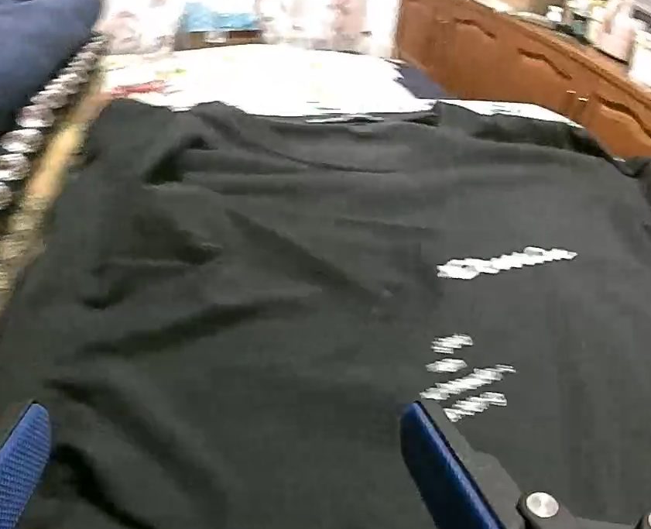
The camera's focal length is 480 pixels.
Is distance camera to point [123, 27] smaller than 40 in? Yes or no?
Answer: No
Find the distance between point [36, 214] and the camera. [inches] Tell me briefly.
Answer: Somewhere near 6.5 in.
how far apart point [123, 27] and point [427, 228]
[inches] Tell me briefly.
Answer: Best guess: 71.5 in.
